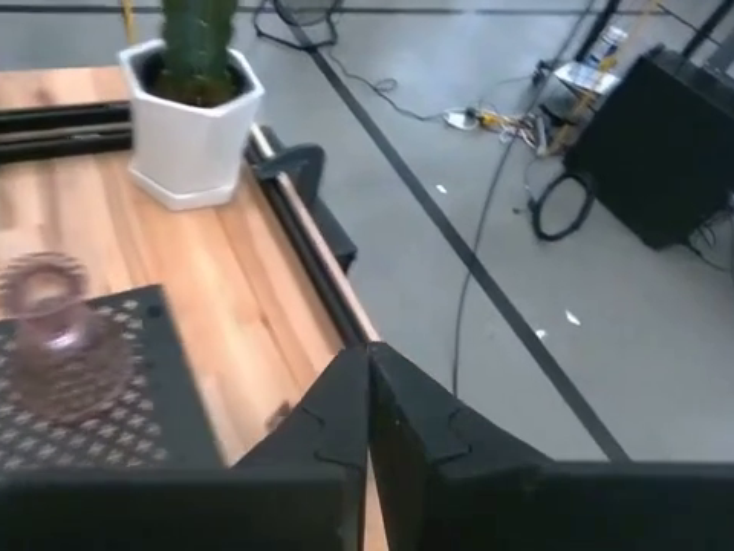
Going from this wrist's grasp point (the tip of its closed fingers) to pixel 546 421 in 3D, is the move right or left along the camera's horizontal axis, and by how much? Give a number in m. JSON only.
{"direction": "right", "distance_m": 0.544}

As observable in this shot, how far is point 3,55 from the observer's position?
194.5 cm

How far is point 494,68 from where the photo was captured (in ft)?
10.03

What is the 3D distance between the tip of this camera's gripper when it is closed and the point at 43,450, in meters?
0.25

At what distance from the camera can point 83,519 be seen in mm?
33

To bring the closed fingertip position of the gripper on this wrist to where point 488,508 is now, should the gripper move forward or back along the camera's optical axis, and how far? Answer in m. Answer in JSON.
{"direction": "back", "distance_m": 0.058}

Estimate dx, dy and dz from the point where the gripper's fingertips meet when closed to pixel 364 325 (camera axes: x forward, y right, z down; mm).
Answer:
(407, -4, 32)

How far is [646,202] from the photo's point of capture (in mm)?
2268

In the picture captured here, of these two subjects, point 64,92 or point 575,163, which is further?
point 575,163

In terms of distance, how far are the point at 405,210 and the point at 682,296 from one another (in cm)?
118.4

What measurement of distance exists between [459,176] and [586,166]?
62.6 centimetres

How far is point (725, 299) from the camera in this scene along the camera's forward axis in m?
2.19

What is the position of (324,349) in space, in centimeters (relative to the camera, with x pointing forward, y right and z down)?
(50.0, -4.4, 7.5)

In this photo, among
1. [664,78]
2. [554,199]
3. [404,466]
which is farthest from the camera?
[554,199]

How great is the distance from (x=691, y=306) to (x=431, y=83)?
5.364 feet

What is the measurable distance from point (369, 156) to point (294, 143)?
33.0 centimetres

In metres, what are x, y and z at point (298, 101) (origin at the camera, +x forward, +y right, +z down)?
(2.288, -0.321, -0.807)

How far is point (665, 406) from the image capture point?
68.06 inches

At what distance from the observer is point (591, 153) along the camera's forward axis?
2.36m

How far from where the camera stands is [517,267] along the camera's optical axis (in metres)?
1.97

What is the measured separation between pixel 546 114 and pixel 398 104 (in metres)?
0.81

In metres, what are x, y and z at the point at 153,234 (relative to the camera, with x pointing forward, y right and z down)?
(0.523, -0.234, -0.044)

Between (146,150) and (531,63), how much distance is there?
322.6 centimetres

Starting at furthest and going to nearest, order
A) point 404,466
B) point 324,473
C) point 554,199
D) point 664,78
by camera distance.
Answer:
point 554,199 → point 664,78 → point 404,466 → point 324,473

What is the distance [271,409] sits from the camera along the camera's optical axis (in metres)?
0.45

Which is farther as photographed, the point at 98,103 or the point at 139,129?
the point at 98,103

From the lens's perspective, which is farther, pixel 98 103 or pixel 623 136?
pixel 623 136
